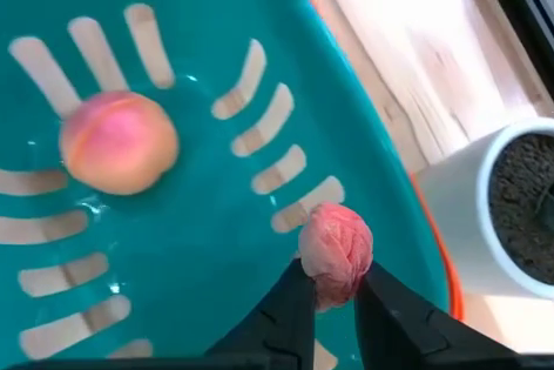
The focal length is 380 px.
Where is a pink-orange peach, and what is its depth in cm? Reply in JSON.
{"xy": [117, 142], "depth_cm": 17.9}
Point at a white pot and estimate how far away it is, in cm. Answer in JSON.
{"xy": [519, 212], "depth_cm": 19.0}
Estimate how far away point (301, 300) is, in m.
0.079
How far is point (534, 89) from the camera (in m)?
0.293
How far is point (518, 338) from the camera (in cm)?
26.4
